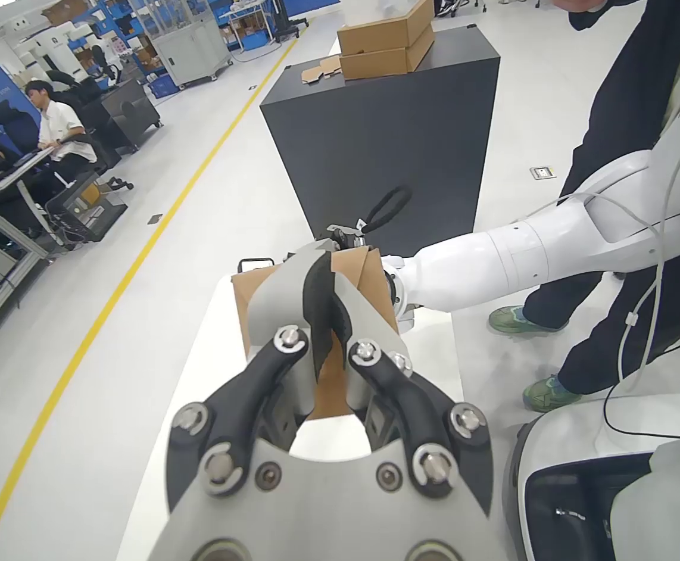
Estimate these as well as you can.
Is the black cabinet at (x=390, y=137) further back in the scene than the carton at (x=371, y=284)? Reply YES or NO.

YES

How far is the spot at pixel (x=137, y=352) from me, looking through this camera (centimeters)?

156.0

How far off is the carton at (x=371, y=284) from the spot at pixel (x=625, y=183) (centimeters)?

32.7

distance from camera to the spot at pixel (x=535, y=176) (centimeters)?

170.1

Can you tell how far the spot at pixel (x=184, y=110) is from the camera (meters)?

4.236

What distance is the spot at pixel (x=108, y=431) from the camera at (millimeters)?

1306

